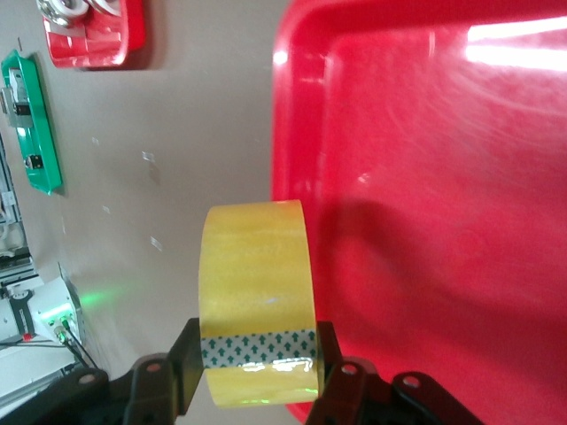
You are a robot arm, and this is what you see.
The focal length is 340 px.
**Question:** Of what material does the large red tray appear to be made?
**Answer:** Shiny plastic.

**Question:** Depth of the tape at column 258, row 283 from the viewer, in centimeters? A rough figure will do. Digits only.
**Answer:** 14

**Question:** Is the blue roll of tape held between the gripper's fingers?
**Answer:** The roll is yellow, not blue.

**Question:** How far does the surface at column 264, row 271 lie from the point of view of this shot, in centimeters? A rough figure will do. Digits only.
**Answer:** 14

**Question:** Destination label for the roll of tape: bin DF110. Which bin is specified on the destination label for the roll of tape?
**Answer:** The label specifies bin DF110.

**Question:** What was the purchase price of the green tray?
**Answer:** The price of the green tray cannot be determined from the photo.

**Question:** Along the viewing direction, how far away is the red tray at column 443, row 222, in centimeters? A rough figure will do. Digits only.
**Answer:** 20

